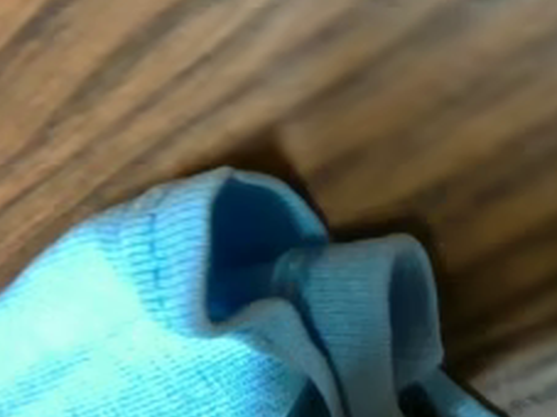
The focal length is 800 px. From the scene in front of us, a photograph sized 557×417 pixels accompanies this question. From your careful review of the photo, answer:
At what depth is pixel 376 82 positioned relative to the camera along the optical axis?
79 millimetres

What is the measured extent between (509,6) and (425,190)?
2.2cm

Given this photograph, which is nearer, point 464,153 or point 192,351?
point 464,153

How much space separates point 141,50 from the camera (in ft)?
0.286

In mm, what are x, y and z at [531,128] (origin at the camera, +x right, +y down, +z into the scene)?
(25, -8, 75)

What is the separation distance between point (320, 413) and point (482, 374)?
0.076 feet

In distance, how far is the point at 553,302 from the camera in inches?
3.35

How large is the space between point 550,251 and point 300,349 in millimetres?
29

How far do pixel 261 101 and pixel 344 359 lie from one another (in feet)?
0.094

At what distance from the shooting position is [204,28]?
0.271 feet

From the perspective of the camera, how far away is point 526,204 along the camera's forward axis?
8.0 cm

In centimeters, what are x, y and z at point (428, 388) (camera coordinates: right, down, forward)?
(1.8, 2.1, 9.5)

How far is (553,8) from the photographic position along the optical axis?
0.223 feet

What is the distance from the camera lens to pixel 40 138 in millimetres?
99

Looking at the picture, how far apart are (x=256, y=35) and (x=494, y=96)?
0.081ft

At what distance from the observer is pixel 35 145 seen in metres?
0.101

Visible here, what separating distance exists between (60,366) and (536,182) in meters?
0.070

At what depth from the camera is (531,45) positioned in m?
0.071

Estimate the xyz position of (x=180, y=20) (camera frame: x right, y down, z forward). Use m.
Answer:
(-0.010, -0.020, 0.083)
